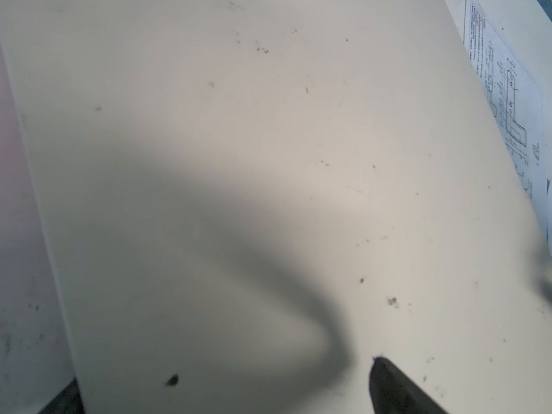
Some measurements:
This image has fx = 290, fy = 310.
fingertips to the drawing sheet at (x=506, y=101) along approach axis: 0.285 metres.
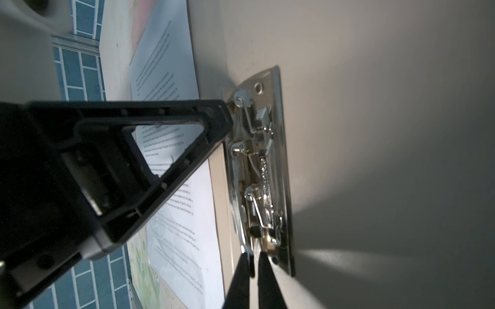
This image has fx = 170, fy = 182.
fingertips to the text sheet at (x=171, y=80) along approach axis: 0.120 metres.
